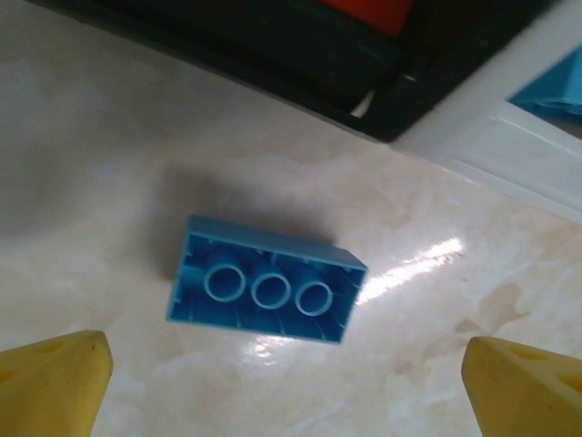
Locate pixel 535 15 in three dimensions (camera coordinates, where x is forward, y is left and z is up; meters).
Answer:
(0.069, -0.049, 0.040)

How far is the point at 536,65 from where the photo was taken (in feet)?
0.255

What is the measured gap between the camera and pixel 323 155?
0.445 feet

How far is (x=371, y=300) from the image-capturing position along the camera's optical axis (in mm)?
159

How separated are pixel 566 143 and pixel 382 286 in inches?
3.33

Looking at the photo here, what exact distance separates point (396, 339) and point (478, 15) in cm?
13.7

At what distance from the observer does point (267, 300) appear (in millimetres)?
123

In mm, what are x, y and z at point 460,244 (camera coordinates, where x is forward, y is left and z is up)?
(162, -80, -10)

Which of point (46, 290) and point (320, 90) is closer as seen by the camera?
point (320, 90)

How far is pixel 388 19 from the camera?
0.088 m

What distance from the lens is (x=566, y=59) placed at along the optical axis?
0.371ft

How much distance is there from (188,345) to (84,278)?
48 mm

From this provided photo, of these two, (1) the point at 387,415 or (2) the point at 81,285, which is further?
(1) the point at 387,415

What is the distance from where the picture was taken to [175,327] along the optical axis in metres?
0.141

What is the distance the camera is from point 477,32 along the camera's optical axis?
0.074m

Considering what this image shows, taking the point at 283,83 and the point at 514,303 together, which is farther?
the point at 514,303

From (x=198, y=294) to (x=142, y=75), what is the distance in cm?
7.5
